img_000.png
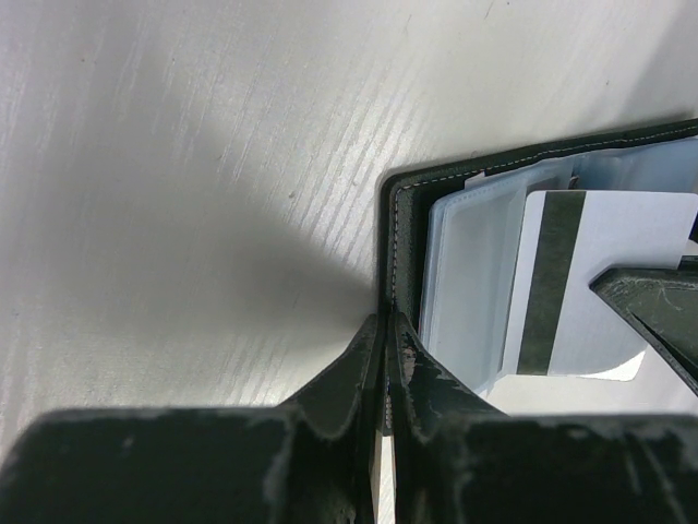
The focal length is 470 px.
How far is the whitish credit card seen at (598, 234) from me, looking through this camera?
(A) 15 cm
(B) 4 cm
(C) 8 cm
A
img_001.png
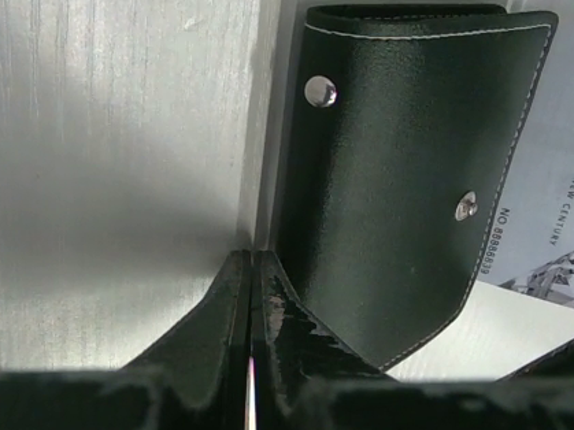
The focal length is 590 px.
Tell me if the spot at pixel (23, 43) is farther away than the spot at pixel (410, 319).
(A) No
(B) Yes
A
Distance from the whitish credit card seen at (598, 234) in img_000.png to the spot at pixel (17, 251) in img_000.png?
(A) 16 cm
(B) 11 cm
A
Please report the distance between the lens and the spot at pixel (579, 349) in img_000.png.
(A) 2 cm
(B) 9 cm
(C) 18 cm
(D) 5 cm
C
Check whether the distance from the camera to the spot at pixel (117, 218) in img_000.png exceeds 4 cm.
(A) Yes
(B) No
A
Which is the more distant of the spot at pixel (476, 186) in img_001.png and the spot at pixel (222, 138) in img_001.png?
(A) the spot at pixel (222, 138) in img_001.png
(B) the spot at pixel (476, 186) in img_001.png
B
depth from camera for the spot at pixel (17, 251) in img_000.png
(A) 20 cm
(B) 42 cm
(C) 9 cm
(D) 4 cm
C
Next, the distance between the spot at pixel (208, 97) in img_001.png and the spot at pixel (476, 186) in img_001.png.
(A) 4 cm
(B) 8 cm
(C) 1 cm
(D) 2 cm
B
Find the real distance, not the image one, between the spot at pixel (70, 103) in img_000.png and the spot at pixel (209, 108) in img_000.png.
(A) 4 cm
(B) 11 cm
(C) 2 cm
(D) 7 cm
C
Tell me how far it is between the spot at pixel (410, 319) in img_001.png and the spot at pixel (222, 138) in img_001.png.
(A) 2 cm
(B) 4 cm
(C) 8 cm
C
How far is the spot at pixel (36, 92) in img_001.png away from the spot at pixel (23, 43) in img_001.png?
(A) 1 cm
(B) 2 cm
A
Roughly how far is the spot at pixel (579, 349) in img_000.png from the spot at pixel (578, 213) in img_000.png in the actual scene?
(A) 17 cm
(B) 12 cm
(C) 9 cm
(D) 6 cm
D
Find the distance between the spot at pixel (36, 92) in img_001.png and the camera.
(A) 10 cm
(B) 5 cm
A
